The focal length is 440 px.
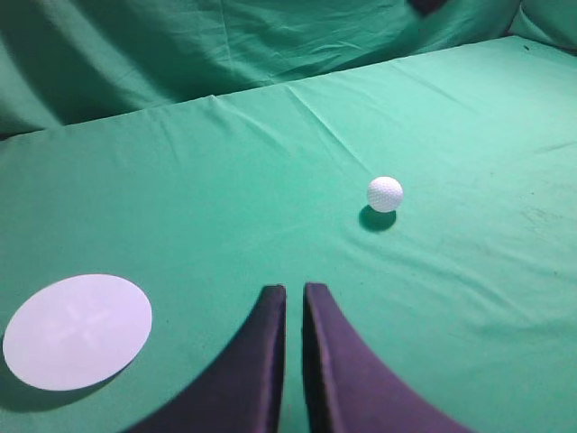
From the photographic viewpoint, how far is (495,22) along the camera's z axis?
0.914 metres

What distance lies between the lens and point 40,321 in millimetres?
388

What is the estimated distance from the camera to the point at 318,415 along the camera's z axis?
82 mm

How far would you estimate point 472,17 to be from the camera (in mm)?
892

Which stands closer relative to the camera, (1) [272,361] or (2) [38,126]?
(1) [272,361]

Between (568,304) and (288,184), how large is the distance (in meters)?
0.316

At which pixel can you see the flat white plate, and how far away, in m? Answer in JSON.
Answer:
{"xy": [79, 332], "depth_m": 0.384}

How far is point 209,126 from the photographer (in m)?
0.669

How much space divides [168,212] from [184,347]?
18.5cm

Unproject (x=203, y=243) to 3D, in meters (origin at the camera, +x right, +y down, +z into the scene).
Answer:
(-0.092, 0.044, 0.476)

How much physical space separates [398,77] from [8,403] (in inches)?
28.01

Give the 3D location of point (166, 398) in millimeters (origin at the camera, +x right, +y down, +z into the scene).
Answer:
(-94, 151, 345)

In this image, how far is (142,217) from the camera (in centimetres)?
51.0

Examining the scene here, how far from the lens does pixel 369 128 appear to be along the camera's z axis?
65.4 cm

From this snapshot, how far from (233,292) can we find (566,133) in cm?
51.7

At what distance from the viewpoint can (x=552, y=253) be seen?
0.451 metres

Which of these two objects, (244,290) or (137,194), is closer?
(244,290)

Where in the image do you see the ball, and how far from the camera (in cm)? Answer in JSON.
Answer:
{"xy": [386, 194], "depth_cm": 47.8}

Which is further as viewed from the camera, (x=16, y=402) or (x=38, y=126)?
(x=38, y=126)
